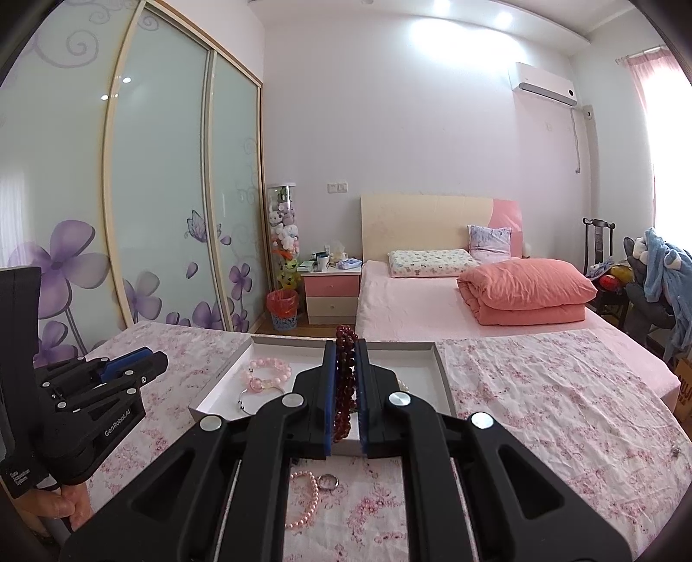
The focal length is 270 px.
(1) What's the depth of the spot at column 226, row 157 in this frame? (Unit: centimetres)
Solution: I'd estimate 161.1 centimetres.
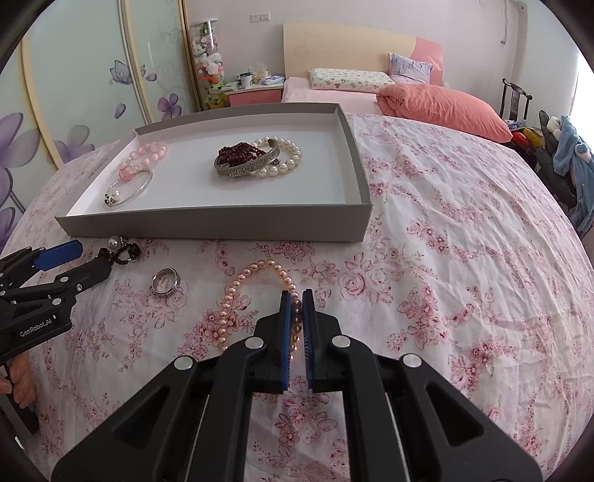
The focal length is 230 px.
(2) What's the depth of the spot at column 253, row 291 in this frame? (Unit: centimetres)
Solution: I'd estimate 13.3 centimetres.
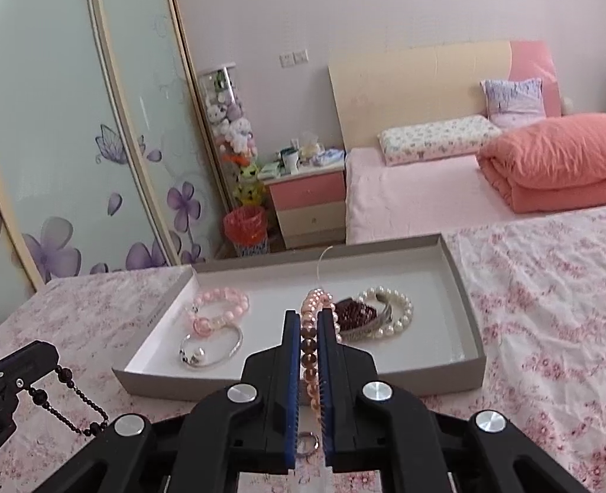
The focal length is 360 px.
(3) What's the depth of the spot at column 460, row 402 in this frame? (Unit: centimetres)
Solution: I'd estimate 23.2 centimetres.
